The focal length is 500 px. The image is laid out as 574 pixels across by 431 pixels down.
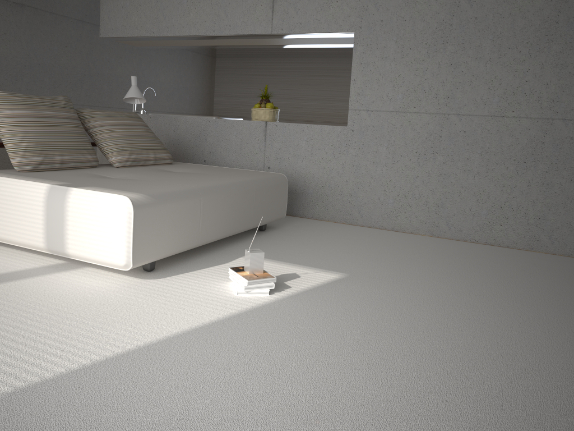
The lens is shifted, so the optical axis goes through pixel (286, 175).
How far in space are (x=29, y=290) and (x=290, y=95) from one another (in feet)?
24.9

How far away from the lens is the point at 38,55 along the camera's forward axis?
6.67 m

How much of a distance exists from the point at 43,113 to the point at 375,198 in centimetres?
312

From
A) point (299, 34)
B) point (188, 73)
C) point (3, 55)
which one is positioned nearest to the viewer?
point (299, 34)

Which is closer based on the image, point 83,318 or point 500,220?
point 83,318

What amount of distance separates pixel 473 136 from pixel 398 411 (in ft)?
11.1

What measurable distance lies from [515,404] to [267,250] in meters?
2.28

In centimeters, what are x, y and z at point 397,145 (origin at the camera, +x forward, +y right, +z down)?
(491, 110, -30)

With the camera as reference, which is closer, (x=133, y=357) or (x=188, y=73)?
(x=133, y=357)

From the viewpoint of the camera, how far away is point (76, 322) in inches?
91.7

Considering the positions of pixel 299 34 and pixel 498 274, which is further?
pixel 299 34

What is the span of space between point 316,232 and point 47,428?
10.9 feet

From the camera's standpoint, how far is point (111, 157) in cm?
432

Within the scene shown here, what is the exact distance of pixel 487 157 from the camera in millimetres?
4568

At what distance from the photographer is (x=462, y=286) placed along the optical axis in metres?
3.27

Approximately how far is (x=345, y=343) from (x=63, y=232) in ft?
6.11

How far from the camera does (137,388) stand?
180 centimetres

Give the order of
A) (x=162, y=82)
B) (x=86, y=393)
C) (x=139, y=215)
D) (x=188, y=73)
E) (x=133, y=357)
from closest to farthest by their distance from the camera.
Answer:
(x=86, y=393)
(x=133, y=357)
(x=139, y=215)
(x=162, y=82)
(x=188, y=73)

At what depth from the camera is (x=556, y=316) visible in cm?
283

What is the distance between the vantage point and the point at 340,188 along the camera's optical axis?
17.0ft

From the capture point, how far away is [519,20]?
14.4 ft

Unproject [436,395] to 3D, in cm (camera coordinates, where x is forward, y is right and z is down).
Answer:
(188, 57, 83)

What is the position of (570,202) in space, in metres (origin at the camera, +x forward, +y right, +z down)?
(4.31, 2.47, 0.24)
